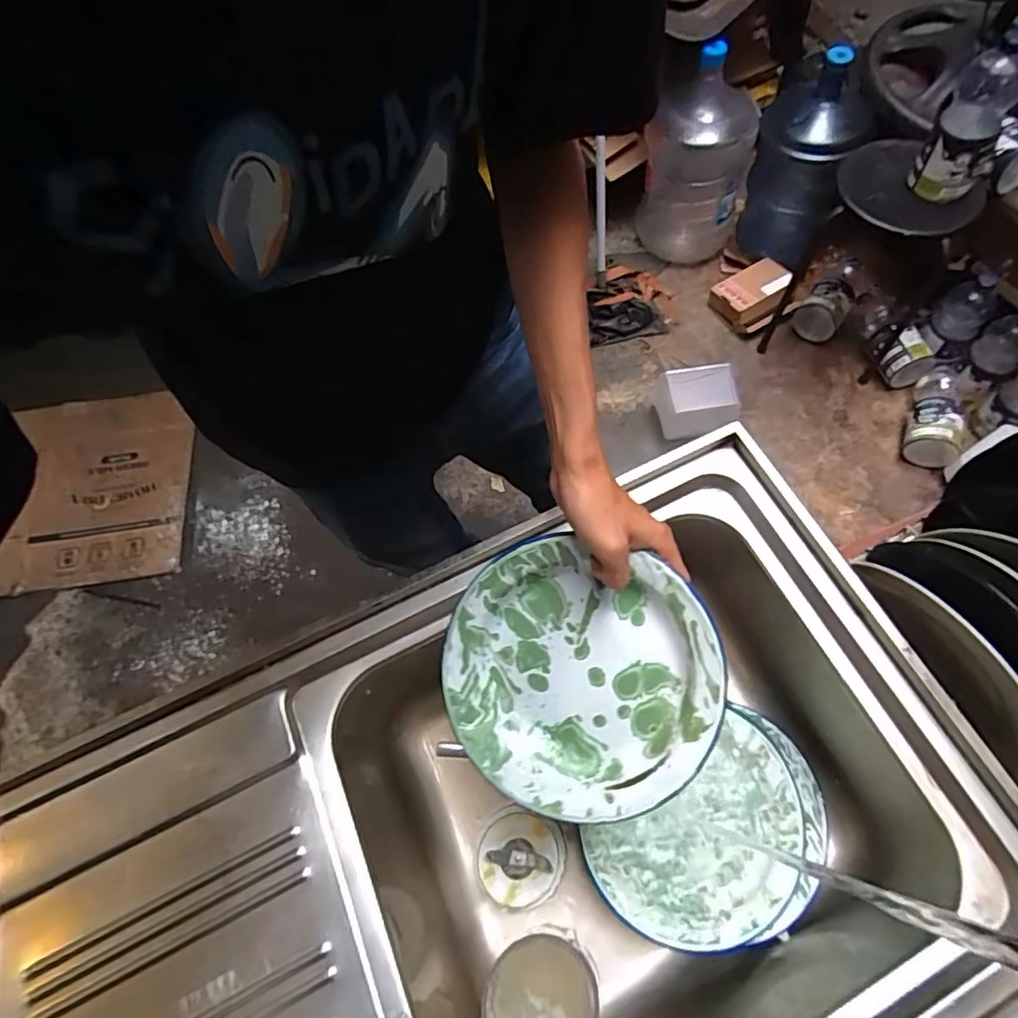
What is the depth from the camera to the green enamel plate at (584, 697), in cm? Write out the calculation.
Opposite edges: (573, 533), (573, 824)
Real span parallel to the image plane ~ 22.7 cm
Apparent span = 824 - 533 = 291 px
Focal length ~ 580 px
Distance from the camera = focal length * real span / apparent span = 580 * 22.7 / 291 = 45.2 cm
